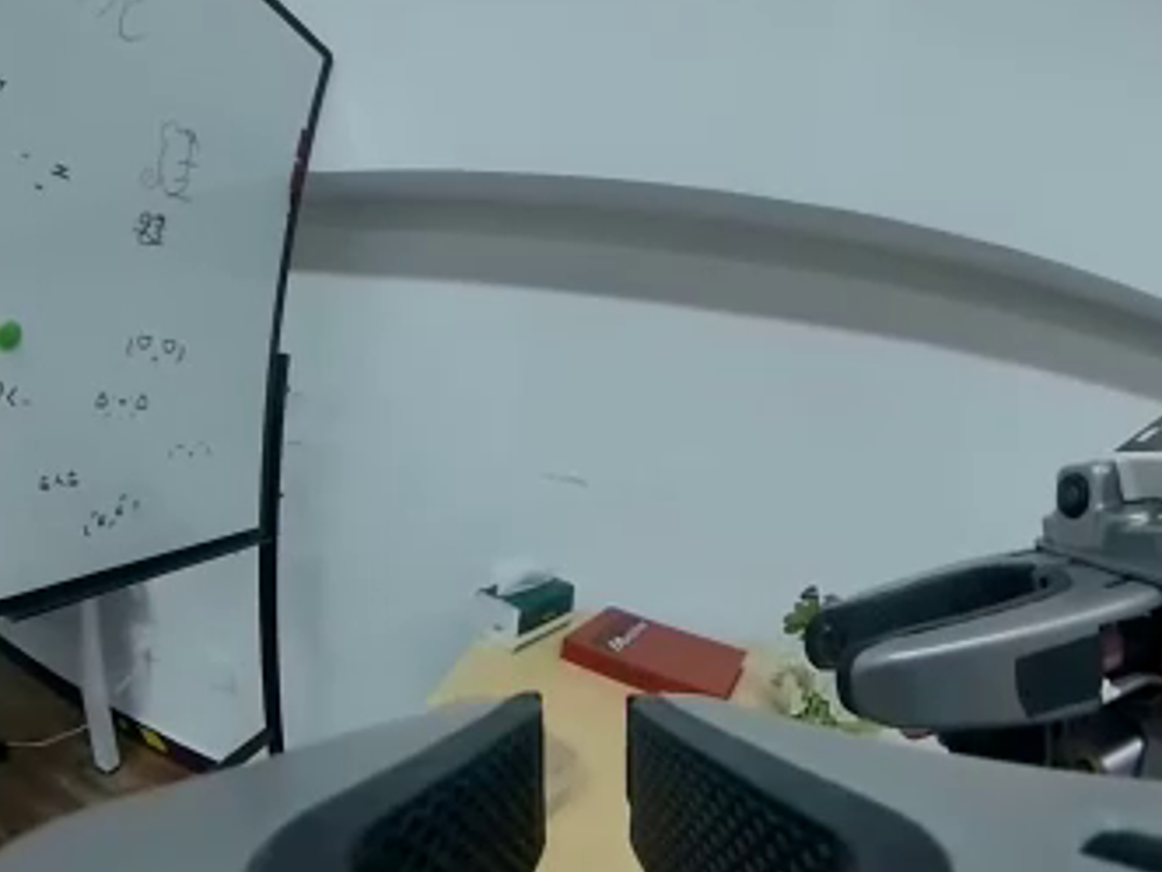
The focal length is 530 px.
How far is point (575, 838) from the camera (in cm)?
42.0
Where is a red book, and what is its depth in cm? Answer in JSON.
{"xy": [663, 660], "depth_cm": 72.8}
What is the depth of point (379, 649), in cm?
102.3
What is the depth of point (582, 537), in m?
0.95
